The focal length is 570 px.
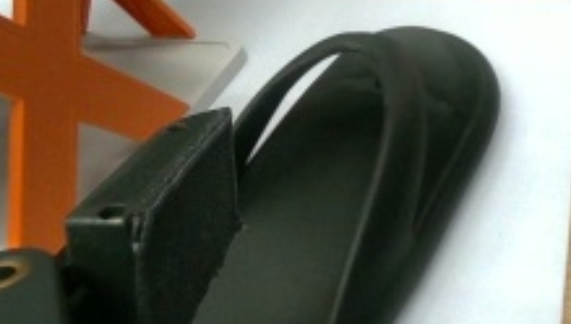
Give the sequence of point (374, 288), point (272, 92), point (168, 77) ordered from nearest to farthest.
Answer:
point (374, 288) < point (272, 92) < point (168, 77)

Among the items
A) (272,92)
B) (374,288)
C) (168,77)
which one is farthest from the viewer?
(168,77)

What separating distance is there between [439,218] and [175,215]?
18.1 cm

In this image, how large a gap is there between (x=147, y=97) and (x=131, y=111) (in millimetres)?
14

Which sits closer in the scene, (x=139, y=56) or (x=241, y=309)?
(x=241, y=309)

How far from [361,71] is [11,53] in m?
0.181

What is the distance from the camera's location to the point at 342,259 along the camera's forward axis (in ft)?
0.792

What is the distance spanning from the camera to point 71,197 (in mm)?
298

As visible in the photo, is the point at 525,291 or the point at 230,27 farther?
the point at 230,27

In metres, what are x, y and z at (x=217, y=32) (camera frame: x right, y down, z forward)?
(-0.052, -0.103, 0.458)

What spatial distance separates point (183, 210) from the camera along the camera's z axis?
82 millimetres

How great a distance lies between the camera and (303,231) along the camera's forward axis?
0.850ft

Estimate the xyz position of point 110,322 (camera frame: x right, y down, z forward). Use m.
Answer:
(-0.020, 0.019, 0.074)

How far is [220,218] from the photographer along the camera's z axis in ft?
0.315

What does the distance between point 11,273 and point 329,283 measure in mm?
174

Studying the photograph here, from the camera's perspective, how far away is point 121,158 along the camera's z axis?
35.3 centimetres

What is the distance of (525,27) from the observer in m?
0.365

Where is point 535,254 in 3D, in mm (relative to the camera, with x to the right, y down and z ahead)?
(109, 41, 237)

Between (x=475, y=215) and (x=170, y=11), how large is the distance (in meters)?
0.282

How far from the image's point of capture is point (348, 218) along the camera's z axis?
258 mm

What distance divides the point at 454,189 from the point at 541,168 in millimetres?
57

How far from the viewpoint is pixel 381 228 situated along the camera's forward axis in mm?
219

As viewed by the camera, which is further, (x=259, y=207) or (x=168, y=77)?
(x=168, y=77)
